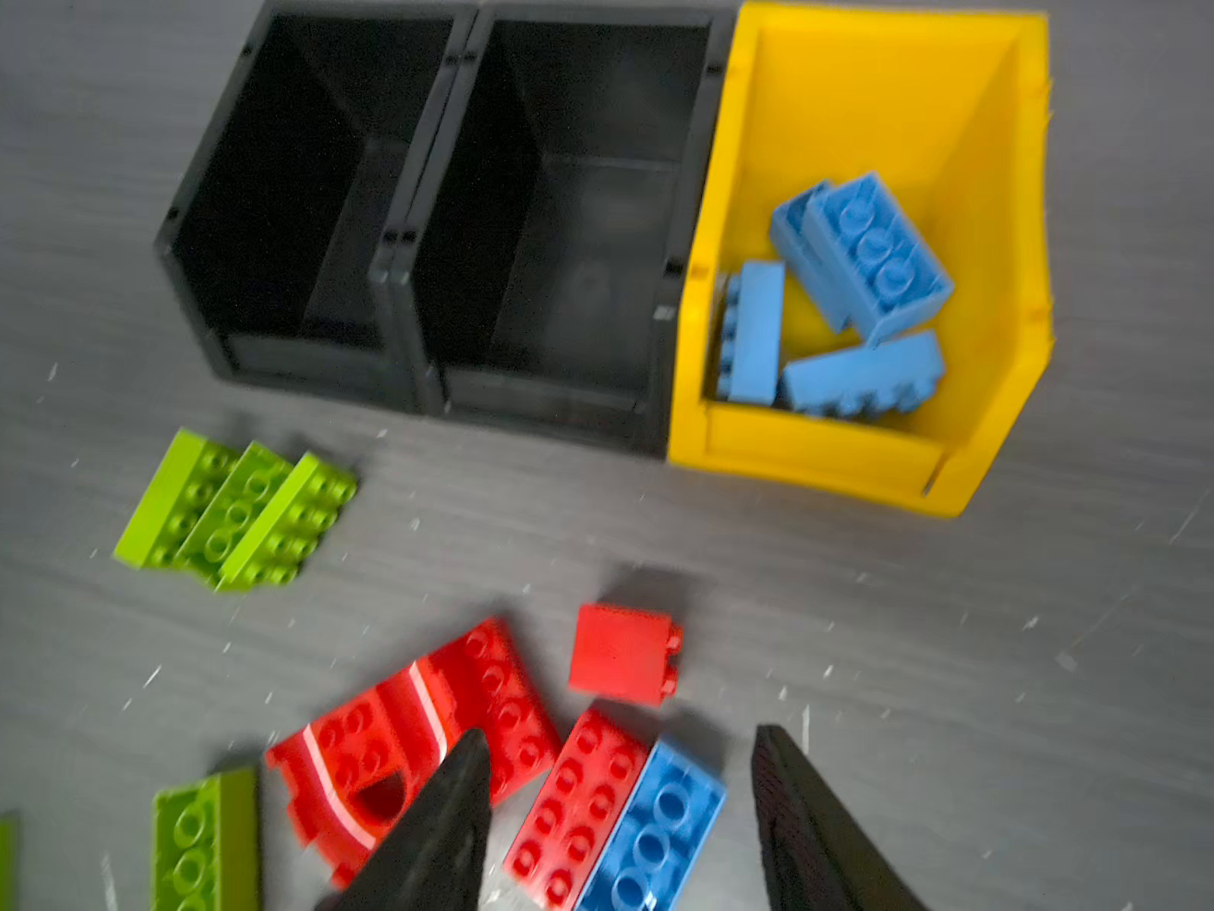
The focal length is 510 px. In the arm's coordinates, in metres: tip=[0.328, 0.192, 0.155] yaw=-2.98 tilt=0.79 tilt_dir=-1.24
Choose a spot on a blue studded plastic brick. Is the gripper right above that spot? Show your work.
Blue studded plastic brick: at (646, 862)
Going straight down, the gripper lands at: (691, 684)
Error right in the image: about -0.017 m
Error up in the image: about -0.058 m
Image right, in the arm's axes = (cos(yaw), sin(yaw)) = (cos(-2.98), sin(-2.98)) = (-0.987, -0.161)
Image up, in the arm's axes = (-sin(yaw), cos(yaw)) = (0.161, -0.987)
Move = error right * image right + error up * image up = -0.017 * (-0.987, -0.161) + (-0.058) * (0.161, -0.987) = (0.007, 0.060) m
Goal = tip + move = (0.328, 0.192) + (0.007, 0.060) = (0.335, 0.252) m
Distance to move = sqrt(0.007^2 + 0.060^2) = 0.060 m
Lined up (within 0.02 m)? 0.060 >= 0.02, so no
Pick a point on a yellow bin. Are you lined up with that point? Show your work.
Yellow bin: at (909, 96)
Going straight down, the gripper lands at: (691, 684)
Error right in the image: about 0.107 m
Error up in the image: about 0.235 m
Image right, in the arm's axes = (cos(yaw), sin(yaw)) = (cos(-2.98), sin(-2.98)) = (-0.987, -0.161)
Image up, in the arm's axes = (-sin(yaw), cos(yaw)) = (0.161, -0.987)
Move = error right * image right + error up * image up = 0.107 * (-0.987, -0.161) + 0.235 * (0.161, -0.987) = (-0.068, -0.249) m
Goal = tip + move = (0.328, 0.192) + (-0.068, -0.249) = (0.260, -0.057) m
Distance to move = sqrt((-0.068)^2 + (-0.249)^2) = 0.258 m
Lined up (within 0.02 m)? 0.258 >= 0.02, so no
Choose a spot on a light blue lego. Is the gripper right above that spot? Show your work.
Light blue lego: at (803, 260)
Going straight down, the gripper lands at: (691, 684)
Error right in the image: about 0.060 m
Error up in the image: about 0.180 m
Image right, in the arm's axes = (cos(yaw), sin(yaw)) = (cos(-2.98), sin(-2.98)) = (-0.987, -0.161)
Image up, in the arm's axes = (-sin(yaw), cos(yaw)) = (0.161, -0.987)
Move = error right * image right + error up * image up = 0.060 * (-0.987, -0.161) + 0.180 * (0.161, -0.987) = (-0.030, -0.187) m
Goal = tip + move = (0.328, 0.192) + (-0.030, -0.187) = (0.298, 0.005) m
Distance to move = sqrt((-0.030)^2 + (-0.187)^2) = 0.189 m
Lined up (within 0.02 m)? 0.189 >= 0.02, so no
